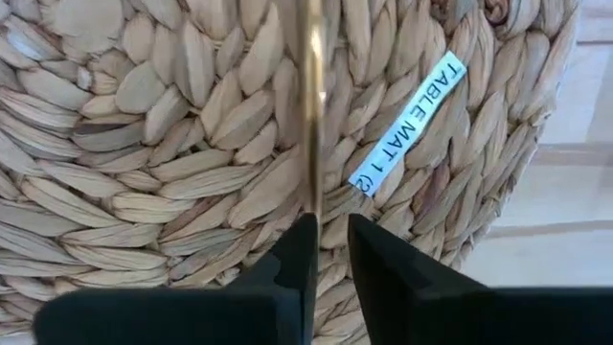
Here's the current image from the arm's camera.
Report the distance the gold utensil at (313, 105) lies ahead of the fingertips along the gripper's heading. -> Something like 0.028 m.
